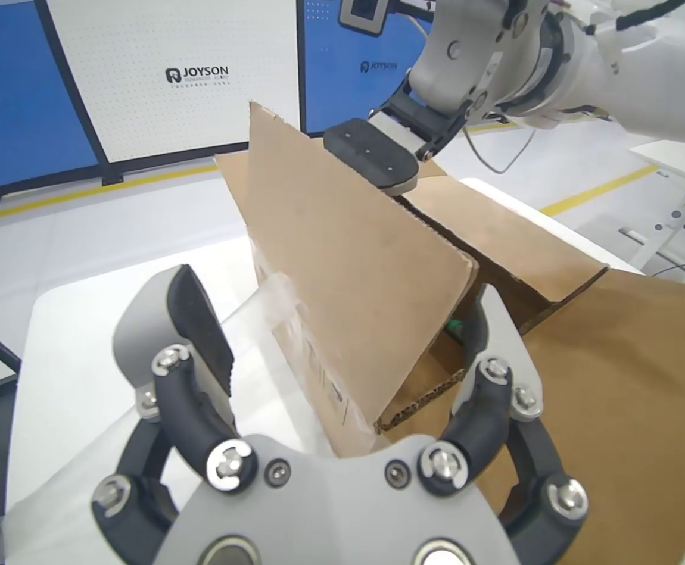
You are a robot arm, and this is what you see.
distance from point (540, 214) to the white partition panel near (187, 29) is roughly 2.23 meters
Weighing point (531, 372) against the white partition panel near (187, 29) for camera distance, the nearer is point (531, 372).
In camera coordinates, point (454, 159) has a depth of 2.57 meters.
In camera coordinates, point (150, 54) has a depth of 1.60 meters.
